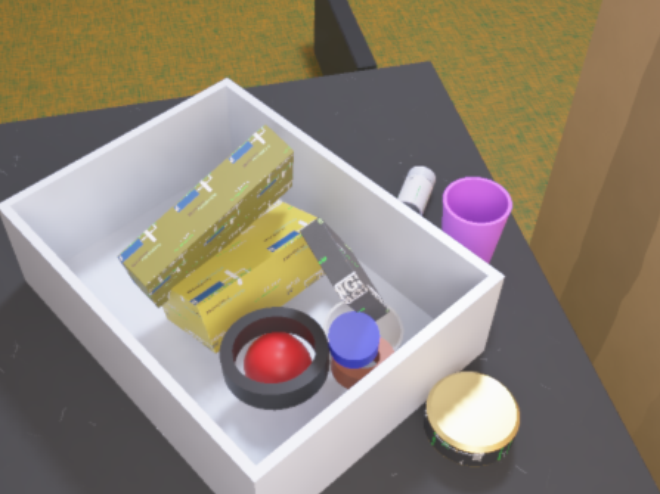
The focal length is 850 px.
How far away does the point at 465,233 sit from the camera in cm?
86.2

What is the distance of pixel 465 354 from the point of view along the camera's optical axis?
2.783ft

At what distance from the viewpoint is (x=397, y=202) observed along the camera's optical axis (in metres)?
0.852

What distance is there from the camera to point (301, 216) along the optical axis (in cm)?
89.1

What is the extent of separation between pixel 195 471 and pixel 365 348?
7.76 inches

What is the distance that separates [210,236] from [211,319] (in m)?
0.080

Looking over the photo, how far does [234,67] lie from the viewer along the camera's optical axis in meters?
2.633

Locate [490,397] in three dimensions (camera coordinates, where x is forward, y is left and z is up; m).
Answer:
(0.807, -0.149, -0.140)

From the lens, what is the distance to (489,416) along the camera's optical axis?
0.794 metres

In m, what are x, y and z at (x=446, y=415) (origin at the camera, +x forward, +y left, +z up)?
(0.794, -0.106, -0.154)

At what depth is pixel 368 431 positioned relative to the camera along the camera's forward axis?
77.4 cm

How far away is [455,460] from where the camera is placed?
2.604 feet

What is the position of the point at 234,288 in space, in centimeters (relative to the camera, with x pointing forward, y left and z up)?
(82.2, 9.3, -4.0)

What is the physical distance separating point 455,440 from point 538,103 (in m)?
1.922

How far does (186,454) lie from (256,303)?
16.3 centimetres

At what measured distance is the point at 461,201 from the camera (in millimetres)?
907
